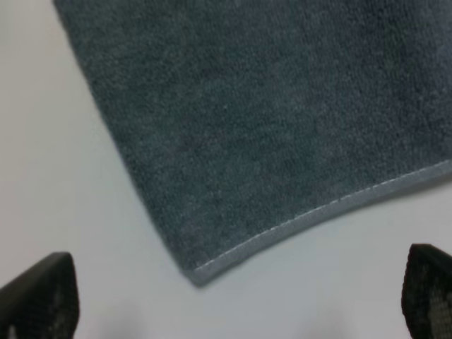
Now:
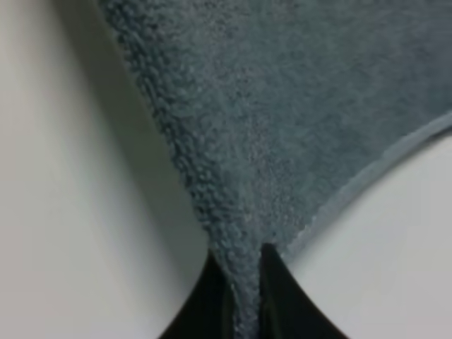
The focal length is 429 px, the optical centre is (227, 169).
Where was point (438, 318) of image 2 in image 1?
out of view
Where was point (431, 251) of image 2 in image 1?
out of view
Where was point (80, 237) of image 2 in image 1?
[115, 233]
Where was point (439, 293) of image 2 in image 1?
out of view
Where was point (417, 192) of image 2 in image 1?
out of view
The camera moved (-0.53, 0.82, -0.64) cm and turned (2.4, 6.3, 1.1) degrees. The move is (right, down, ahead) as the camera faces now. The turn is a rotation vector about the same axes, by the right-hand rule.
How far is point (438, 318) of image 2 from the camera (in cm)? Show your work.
Same point in image 1: out of view, so can't triangulate
Depth ≈ 25.3 cm
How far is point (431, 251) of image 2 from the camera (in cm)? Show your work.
Same point in image 1: out of view, so can't triangulate
Depth ≈ 24.9 cm
